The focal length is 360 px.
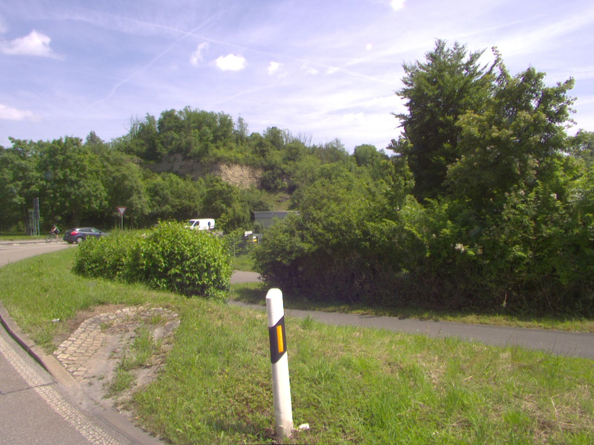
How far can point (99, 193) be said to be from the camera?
48.1 metres

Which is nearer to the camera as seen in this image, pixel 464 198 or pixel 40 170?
pixel 464 198

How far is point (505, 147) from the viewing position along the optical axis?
11418 millimetres

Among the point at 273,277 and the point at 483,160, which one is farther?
the point at 273,277

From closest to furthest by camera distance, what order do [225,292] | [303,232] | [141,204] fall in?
[225,292] < [303,232] < [141,204]

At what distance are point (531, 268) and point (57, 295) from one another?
11.4m

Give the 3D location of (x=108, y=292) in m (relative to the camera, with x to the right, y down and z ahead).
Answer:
(-3.46, 1.23, 6.48)

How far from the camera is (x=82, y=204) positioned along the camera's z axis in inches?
1978

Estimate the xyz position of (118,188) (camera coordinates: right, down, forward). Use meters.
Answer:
(-26.97, -4.89, 53.55)

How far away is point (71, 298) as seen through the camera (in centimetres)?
618

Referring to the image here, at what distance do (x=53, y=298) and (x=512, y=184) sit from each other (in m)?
12.3

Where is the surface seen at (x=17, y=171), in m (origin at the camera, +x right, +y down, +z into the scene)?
(-35.16, -6.24, 43.94)

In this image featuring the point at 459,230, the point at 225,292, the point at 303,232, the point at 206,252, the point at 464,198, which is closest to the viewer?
the point at 206,252

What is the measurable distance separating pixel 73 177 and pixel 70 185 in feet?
4.42

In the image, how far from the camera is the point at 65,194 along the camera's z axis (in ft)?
174

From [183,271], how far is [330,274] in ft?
23.5

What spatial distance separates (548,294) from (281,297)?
8.88 metres

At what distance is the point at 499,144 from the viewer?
11.3 m

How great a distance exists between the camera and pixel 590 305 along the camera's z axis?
10.1 meters

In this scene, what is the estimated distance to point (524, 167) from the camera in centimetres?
1078

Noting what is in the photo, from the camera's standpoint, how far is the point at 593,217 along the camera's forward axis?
9282 mm

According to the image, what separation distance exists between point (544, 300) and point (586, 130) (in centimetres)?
470

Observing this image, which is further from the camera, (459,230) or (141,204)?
(141,204)
